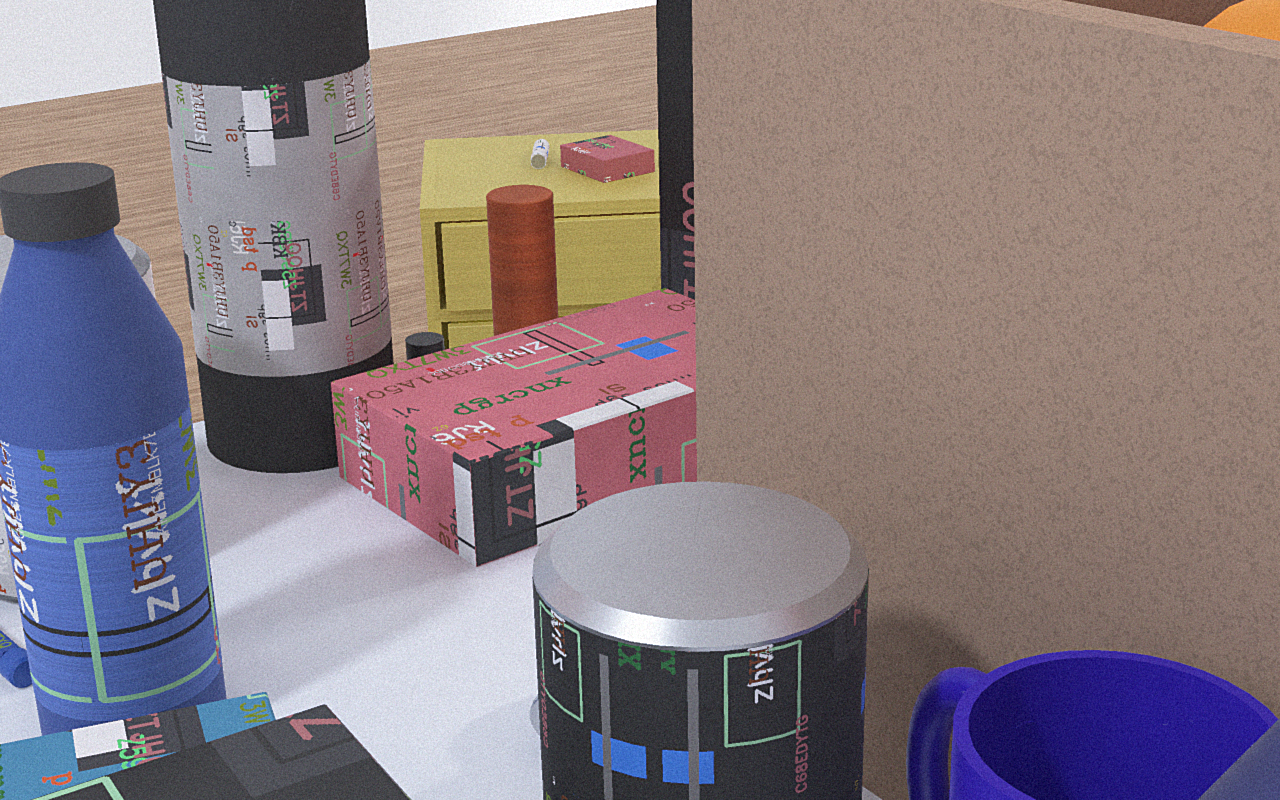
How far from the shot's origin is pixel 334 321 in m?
0.693

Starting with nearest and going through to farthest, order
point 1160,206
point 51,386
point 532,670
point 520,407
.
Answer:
1. point 1160,206
2. point 51,386
3. point 532,670
4. point 520,407

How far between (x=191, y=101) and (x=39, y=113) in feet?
14.624

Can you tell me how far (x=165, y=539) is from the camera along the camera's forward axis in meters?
0.512

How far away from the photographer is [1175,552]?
39.7 cm

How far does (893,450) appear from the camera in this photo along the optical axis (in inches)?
18.34

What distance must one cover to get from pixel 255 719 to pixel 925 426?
0.643ft

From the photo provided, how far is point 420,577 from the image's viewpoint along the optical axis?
630 millimetres

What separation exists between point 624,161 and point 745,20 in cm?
158.6

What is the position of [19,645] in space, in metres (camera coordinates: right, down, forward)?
(-0.198, 0.079, 0.593)

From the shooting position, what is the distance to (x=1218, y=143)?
36.2cm

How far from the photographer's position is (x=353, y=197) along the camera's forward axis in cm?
68.4

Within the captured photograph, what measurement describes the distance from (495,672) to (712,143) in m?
0.182

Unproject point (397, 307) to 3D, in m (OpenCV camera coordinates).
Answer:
(-0.445, -0.170, 3.405)

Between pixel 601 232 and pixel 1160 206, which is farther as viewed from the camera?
pixel 601 232

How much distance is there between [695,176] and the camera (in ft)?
1.662

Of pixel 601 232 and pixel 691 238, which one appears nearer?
pixel 691 238
